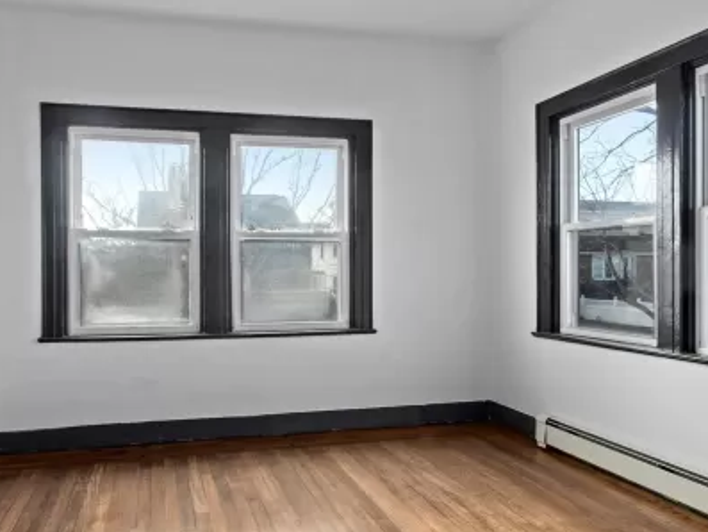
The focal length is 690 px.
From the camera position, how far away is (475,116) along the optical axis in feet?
17.3

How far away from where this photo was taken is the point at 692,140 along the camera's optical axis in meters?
3.48

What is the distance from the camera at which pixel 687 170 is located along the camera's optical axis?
3.48 metres

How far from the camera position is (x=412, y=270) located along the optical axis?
5.09 meters

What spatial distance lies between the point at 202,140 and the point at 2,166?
4.17 feet

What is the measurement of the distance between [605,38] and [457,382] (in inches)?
100

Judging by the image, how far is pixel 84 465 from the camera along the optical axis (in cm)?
397

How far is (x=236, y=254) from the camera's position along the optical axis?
15.5 ft

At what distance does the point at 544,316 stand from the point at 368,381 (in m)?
1.31

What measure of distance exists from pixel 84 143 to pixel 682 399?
12.6 ft

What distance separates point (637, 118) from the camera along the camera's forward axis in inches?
156

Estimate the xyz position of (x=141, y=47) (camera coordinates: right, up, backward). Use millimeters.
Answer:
(-1405, 1441, -4491)

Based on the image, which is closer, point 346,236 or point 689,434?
point 689,434

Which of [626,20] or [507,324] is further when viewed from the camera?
[507,324]

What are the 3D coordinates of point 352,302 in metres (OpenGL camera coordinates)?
(-0.02, -0.27, -5.02)

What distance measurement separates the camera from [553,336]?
4463 millimetres

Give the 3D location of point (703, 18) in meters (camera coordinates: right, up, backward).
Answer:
(1.64, 1.16, -3.34)

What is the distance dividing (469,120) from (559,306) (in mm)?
1598

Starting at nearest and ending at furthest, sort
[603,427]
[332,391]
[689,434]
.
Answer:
1. [689,434]
2. [603,427]
3. [332,391]

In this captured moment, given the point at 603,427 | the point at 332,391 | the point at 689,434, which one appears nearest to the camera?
the point at 689,434

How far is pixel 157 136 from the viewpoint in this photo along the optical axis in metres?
4.57

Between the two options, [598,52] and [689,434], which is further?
[598,52]

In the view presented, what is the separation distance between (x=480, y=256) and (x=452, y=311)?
18.7 inches
